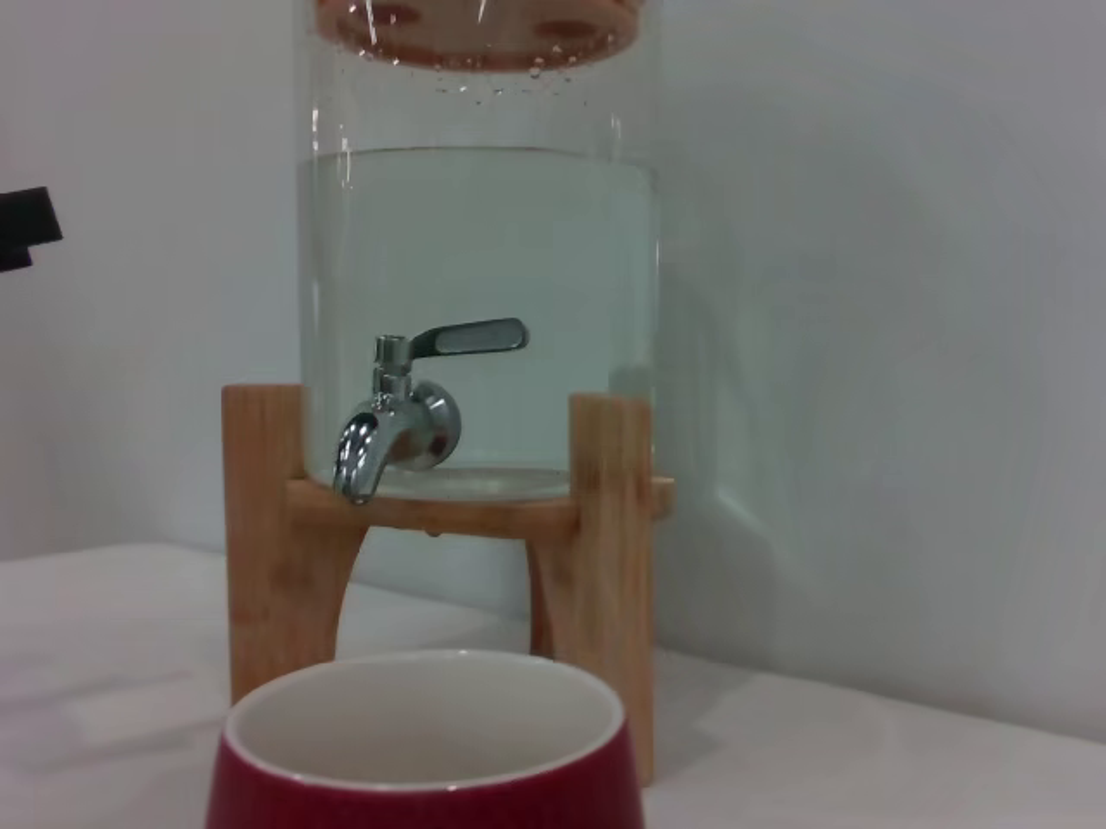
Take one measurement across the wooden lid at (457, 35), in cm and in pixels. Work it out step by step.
Real size ≈ 12.0 cm
Endpoints: (322, 35), (636, 35)
Apparent size = 636 - 322 = 314 px
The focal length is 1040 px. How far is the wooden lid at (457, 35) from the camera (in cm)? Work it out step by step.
Distance = focal length × real size / apparent size = 1040 × 12.0 / 314 = 39.7 cm
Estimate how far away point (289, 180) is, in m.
0.707
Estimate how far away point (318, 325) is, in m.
0.412
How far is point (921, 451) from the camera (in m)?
0.473
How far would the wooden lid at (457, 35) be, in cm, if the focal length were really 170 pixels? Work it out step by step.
Distance = focal length × real size / apparent size = 170 × 12.0 / 314 = 6.5 cm
